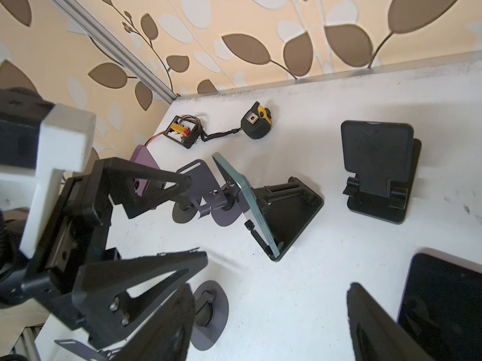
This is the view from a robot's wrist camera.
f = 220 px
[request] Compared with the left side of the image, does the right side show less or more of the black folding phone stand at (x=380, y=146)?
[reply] more
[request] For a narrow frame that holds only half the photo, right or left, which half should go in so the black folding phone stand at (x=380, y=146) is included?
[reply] right
